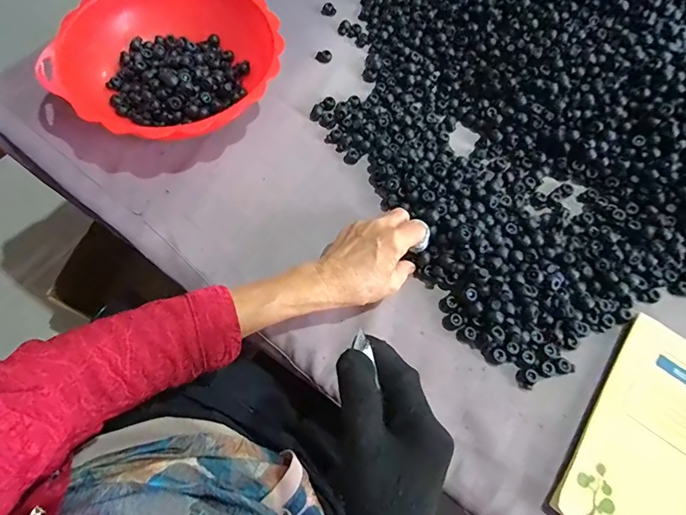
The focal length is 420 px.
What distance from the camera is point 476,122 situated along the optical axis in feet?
1.708

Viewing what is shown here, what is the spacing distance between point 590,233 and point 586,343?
12.2cm

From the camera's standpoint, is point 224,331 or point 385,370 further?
point 224,331

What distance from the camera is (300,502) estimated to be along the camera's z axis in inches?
13.30

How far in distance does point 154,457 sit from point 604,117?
0.569m

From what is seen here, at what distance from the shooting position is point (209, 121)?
416 millimetres

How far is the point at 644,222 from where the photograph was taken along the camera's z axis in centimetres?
47.9

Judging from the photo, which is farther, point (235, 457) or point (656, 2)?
point (656, 2)

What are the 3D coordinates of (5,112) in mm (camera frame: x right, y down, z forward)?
(-400, -171, 464)

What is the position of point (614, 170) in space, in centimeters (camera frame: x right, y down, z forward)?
(30.5, -10.0, 49.3)

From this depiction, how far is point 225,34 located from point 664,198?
54.7 centimetres

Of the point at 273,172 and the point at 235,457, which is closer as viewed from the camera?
the point at 235,457

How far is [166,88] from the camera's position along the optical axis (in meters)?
0.453

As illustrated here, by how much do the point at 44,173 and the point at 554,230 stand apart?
57.0 cm

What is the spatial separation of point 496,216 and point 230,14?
1.296ft

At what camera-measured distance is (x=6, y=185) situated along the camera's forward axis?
1.032 m

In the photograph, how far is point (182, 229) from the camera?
44.0cm

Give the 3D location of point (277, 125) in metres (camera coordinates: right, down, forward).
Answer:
(-0.082, -0.163, 0.504)

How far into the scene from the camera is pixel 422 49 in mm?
547

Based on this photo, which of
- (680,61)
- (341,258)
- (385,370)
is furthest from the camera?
(680,61)

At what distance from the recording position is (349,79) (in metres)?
0.538

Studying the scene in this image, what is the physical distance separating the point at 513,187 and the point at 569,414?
0.237 meters

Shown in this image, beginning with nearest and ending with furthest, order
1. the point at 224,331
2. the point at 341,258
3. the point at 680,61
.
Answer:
the point at 224,331 < the point at 341,258 < the point at 680,61
